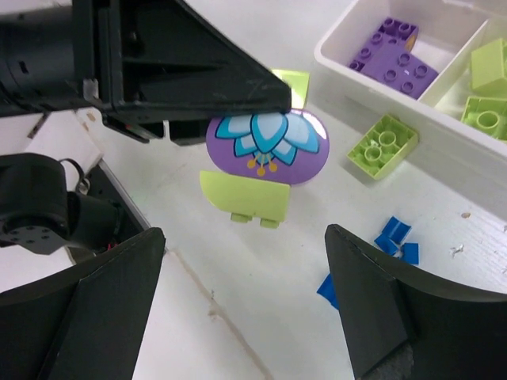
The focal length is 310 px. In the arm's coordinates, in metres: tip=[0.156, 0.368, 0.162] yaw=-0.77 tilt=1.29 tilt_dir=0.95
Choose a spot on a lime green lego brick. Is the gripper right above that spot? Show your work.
Lime green lego brick: at (388, 142)
Spot straight below the gripper: (326, 268)
Gap right in the picture ≈ 0.066 m
Gap up in the picture ≈ 0.096 m
Picture right, in the arm's axes = (cos(yaw), sin(yaw)) = (cos(-0.77), sin(-0.77)) = (0.718, -0.696)
Picture up, in the arm's axes = (-sin(yaw), cos(yaw)) = (0.696, 0.718)
Move = gap right × picture right + gap up × picture up = 0.066 × (0.718, -0.696) + 0.096 × (0.696, 0.718) = (0.114, 0.023) m
Goal = tip + move = (0.156, 0.368) + (0.114, 0.023) = (0.270, 0.391) m
Distance to move = √(0.114² + 0.023²) = 0.116 m
Lined up (within 0.02 m)? 0.116 ≥ 0.02, so no
